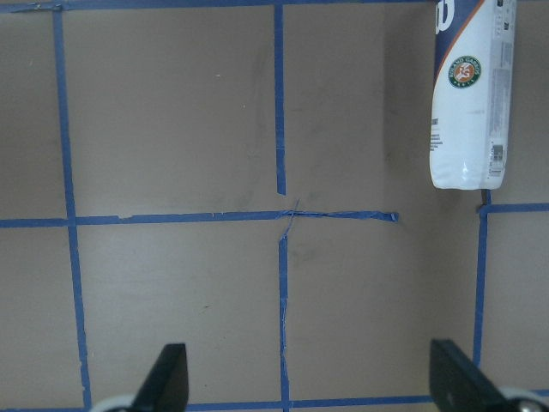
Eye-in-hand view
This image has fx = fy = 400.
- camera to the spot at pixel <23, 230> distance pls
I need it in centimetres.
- approximately 46.2 centimetres
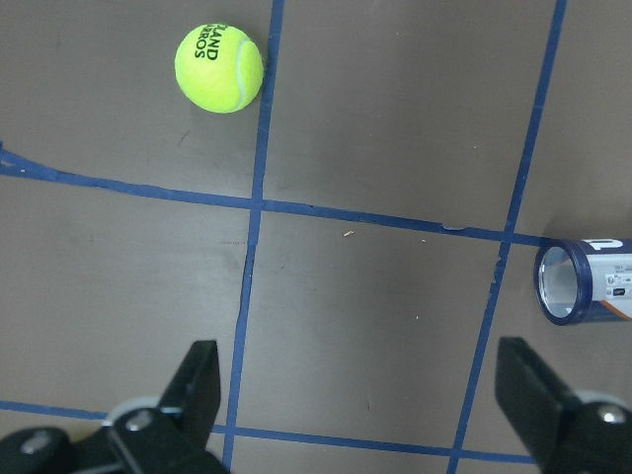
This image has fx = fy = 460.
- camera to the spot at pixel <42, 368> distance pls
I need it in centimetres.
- approximately 45.1 centimetres
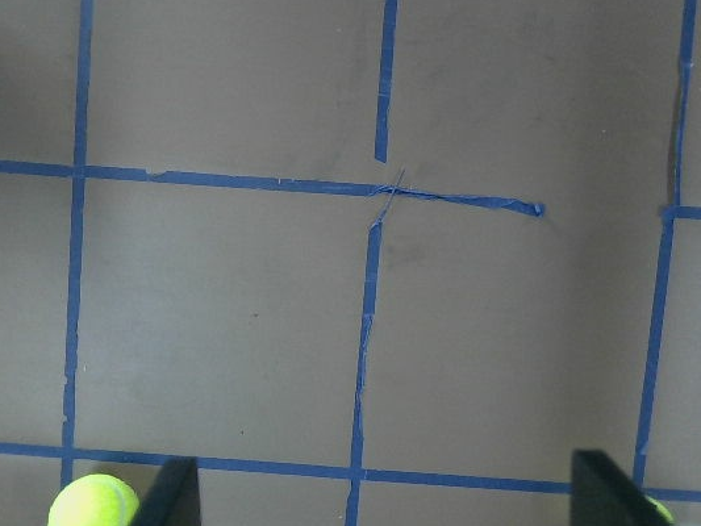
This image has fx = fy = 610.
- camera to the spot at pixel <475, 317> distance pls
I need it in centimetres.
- approximately 50.8 centimetres
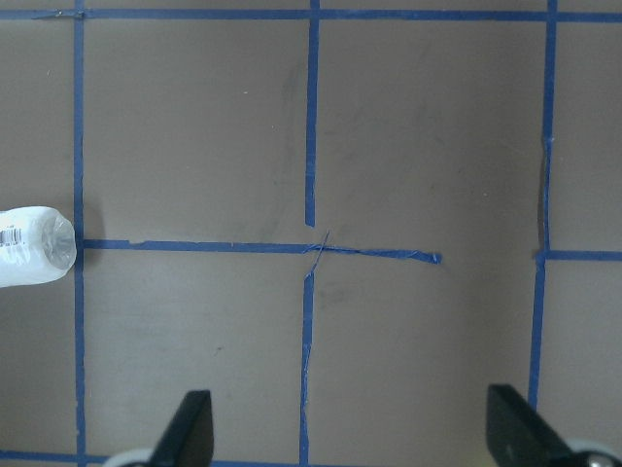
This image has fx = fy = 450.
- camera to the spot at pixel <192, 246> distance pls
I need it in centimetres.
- approximately 47.3 centimetres
